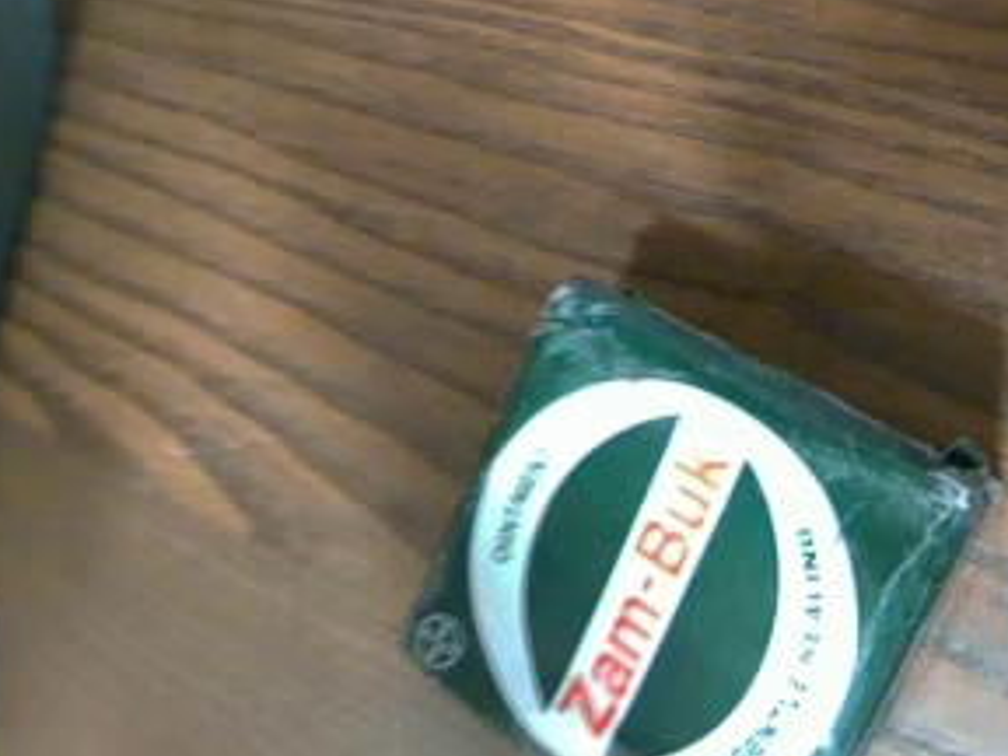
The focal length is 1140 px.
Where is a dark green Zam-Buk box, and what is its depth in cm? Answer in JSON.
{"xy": [708, 533], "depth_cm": 14.7}
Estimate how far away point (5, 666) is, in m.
0.090
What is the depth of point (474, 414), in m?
0.195
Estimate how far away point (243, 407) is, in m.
0.223
